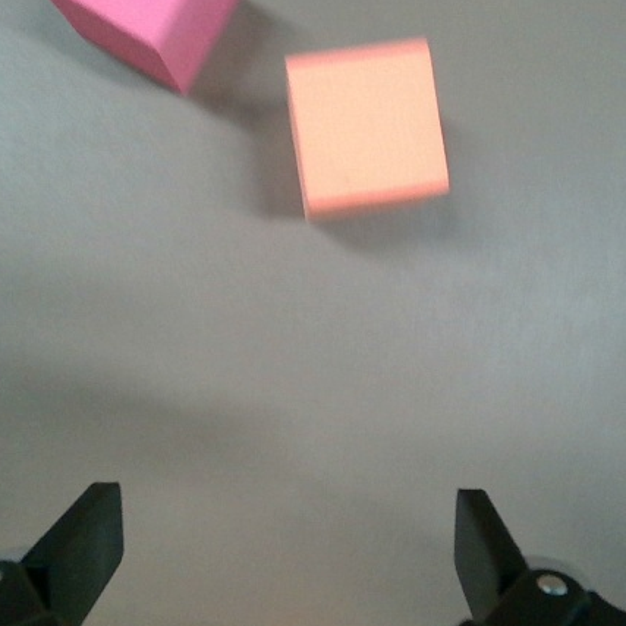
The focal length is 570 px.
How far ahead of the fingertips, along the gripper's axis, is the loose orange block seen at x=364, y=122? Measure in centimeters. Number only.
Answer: 8.2
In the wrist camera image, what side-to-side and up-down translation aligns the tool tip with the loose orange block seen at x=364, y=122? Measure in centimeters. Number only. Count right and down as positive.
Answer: 2.6, -13.0
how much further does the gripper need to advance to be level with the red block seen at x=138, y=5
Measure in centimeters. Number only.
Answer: 7.9
